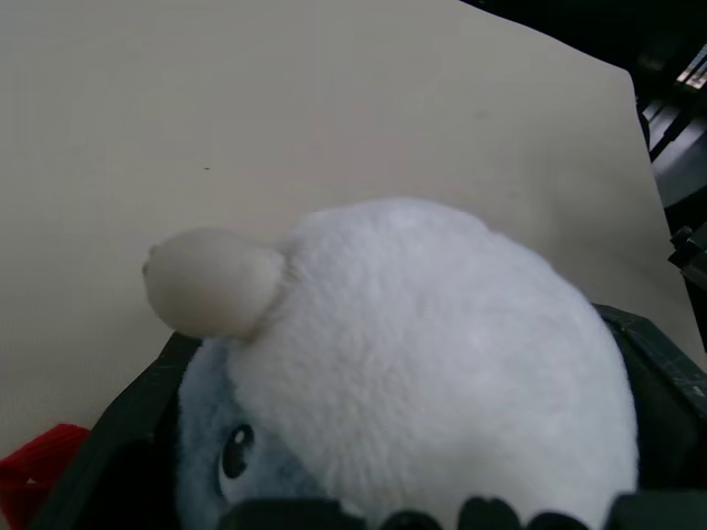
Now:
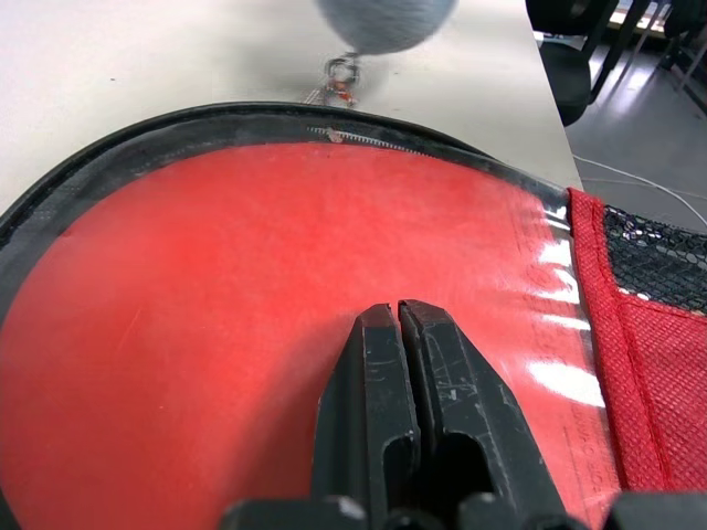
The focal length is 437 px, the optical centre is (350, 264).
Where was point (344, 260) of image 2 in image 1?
out of view
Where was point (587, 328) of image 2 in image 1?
out of view
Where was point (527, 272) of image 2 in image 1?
out of view
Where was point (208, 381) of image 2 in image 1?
out of view
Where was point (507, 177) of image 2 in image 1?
hidden
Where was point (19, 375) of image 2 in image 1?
out of view
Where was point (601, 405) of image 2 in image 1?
out of view
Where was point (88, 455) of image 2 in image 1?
out of view
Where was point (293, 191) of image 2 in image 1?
hidden
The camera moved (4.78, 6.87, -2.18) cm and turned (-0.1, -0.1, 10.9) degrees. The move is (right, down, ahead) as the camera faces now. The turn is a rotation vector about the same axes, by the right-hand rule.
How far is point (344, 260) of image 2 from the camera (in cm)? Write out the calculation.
In image 1: out of view, so can't triangulate
Depth ≈ 12.3 cm
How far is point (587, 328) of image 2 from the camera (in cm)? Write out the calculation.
In image 1: out of view, so can't triangulate
Depth ≈ 11.4 cm
